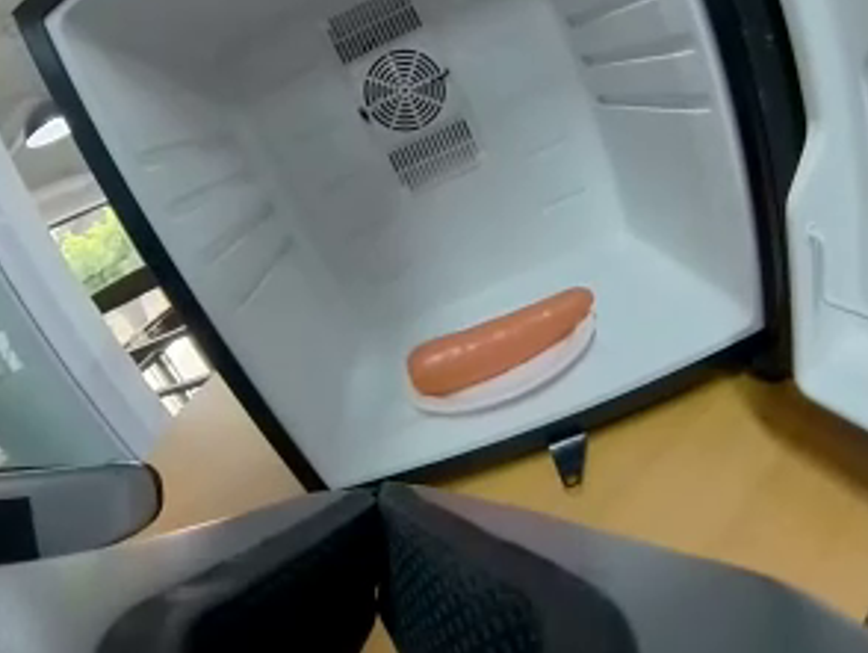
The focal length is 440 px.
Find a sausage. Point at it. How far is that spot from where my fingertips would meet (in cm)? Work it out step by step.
Where the fingertips would meet: at (358, 477), depth ≈ 10.7 cm
Sausage: at (497, 347), depth ≈ 36.8 cm
Forward = object depth - fingertip depth = 36.8 - 10.7 = 26.1 cm
Right of the fingertips ≈ 10.1 cm
Down from the fingertips ≈ 1.4 cm
Straight-line distance = √(forward² + right² + down²) = √(26.1² + 10.1² + 1.4²) = 28.0 cm
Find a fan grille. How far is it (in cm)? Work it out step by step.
Position in the image: (405, 87)
Opposite edges: (404, 48), (404, 131)
Apparent span = 131 - 48 = 83 px
Real span ≈ 8.4 cm
Distance = focal length × real span / apparent span = 440 × 8.4 / 83 = 44.5 cm
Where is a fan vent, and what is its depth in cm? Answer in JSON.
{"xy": [361, 31], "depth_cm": 41.3}
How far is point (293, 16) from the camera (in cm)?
41.1
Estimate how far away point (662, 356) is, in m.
0.31
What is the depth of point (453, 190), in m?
0.47
